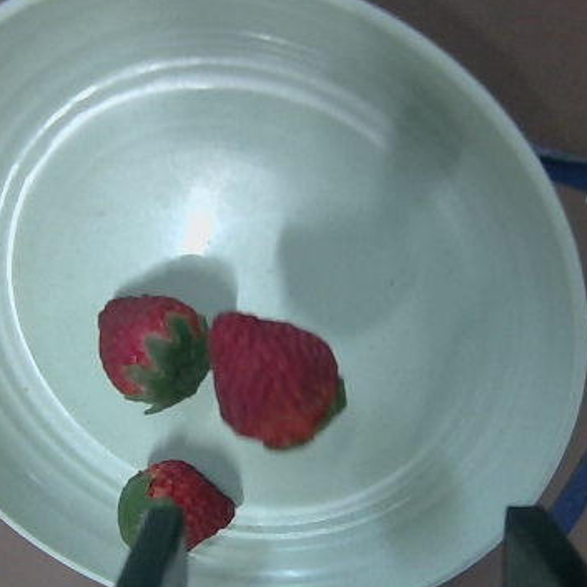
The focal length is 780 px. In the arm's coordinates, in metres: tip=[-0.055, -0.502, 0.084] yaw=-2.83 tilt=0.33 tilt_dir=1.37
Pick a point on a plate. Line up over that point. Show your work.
Plate: at (218, 135)
Going straight down, the gripper lands at: (376, 360)
Offset right in the image ≈ -0.041 m
Offset up in the image ≈ 0.064 m
Image right, in the arm's axes = (cos(yaw), sin(yaw)) = (cos(-2.83), sin(-2.83)) = (-0.952, -0.307)
Image up, in the arm's axes = (-sin(yaw), cos(yaw)) = (0.307, -0.952)
Move = offset right · image right + offset up · image up = -0.041 · (-0.952, -0.307) + 0.064 · (0.307, -0.952) = (0.059, -0.048) m
Target = tip + move = (-0.055, -0.502) + (0.059, -0.048) = (0.004, -0.550) m
Distance to move = √(0.059² + (-0.048)²) = 0.076 m
Lined up already (within 0.02 m)? 0.076 ≥ 0.02, so no
